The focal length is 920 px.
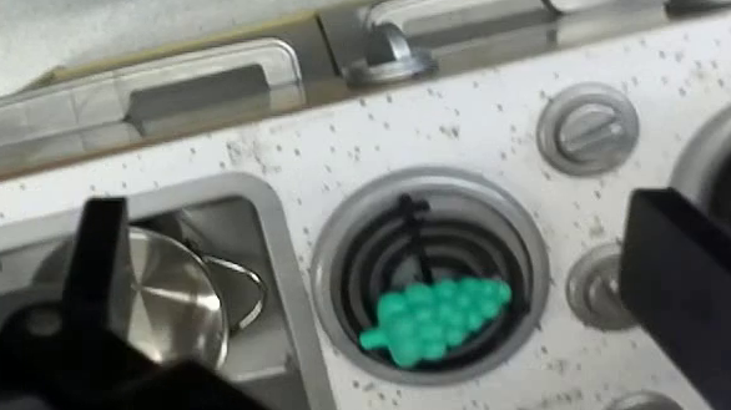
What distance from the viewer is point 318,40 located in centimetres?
77.8

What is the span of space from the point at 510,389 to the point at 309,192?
0.584 ft

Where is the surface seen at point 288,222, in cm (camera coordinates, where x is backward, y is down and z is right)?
(-54.2, 1.0, -4.6)

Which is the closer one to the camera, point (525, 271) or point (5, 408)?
point (5, 408)

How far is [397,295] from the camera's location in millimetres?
529

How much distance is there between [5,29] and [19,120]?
0.463m

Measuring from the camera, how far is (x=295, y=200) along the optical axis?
1.765ft

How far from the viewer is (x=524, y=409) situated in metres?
0.600

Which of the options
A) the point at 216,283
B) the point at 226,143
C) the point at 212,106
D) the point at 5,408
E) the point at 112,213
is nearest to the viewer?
the point at 5,408

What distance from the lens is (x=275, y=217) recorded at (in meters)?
0.539

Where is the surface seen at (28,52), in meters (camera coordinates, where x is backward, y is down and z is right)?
(-1.069, -0.186, -0.413)

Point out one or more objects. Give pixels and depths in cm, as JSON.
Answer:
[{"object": "pot", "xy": [171, 303], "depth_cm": 57.8}]

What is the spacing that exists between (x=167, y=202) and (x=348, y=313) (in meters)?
0.126

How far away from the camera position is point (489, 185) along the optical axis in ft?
1.777

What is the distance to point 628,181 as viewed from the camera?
1.820ft

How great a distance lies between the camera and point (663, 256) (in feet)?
0.519

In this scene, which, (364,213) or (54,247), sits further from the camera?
(54,247)

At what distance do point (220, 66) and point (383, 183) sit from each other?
0.596 ft
